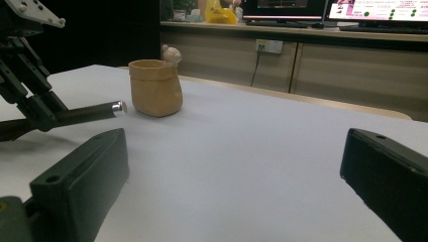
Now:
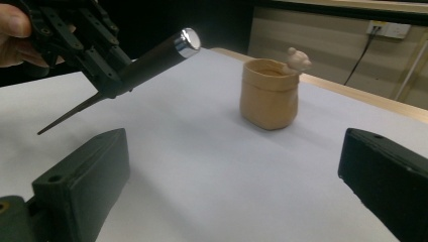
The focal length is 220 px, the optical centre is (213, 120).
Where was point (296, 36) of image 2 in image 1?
[202, 57]
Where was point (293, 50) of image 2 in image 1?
[166, 47]
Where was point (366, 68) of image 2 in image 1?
[261, 78]
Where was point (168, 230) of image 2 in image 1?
hidden
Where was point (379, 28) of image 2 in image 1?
[263, 46]
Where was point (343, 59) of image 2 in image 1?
[243, 73]
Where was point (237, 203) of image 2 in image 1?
hidden
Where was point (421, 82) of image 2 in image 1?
[300, 84]
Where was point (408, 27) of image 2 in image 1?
[281, 44]
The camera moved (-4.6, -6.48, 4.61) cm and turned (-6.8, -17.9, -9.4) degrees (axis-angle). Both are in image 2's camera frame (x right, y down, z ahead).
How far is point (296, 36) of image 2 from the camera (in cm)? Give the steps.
Match in image 1: (202, 57)
Lens distortion: small
With the camera's turn undone = (202, 57) rotated by (6.8, 17.9, 9.4) degrees = (287, 29)
Parallax in x = 287 − 296 = -9 px, too small to triangulate
Estimated depth ≈ 147.8 cm
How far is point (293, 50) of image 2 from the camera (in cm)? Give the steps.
Match in image 1: (166, 47)
Lens distortion: small
With the camera's turn undone = (166, 47) rotated by (6.8, 17.9, 9.4) degrees = (250, 16)
Parallax in x = 250 − 293 = -43 px
Pixels from centre = 250 − 213 = 37 px
Depth = (focal length × move right − pixels from centre × move ahead) ÷ parallax = (220 × (-4.6) − 37 × 4.61) ÷ (-43) = (-1012 − 170.57) ÷ (-43) = -1182.57 ÷ (-43) = 27.5 cm
